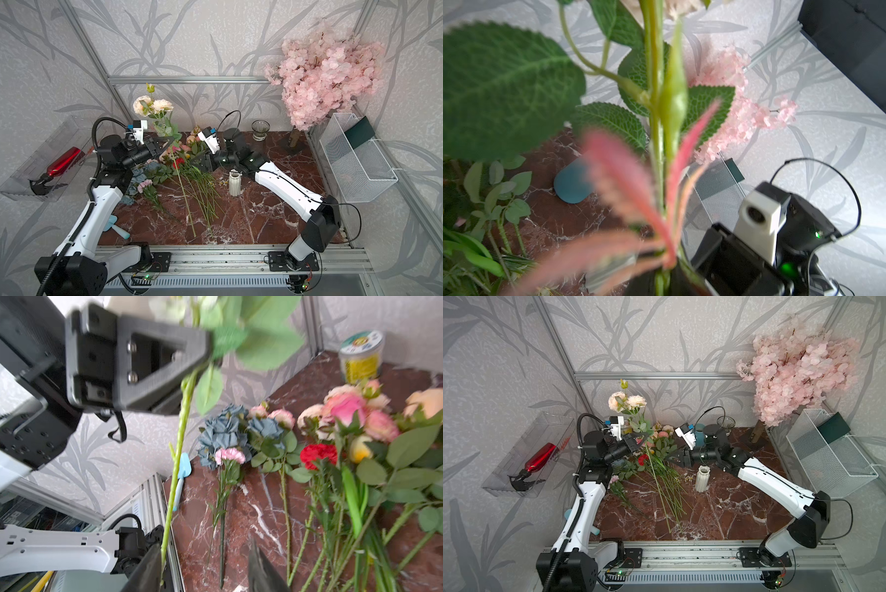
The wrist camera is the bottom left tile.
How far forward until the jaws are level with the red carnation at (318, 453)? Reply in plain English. Along the tool axis, the red carnation at (318, 453) sits beyond the tool tip by 24.4 centimetres.
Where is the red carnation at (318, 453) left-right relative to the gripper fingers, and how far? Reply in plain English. Compared with the fingertips, the red carnation at (318, 453) sits off to the side by 21.5 centimetres right.
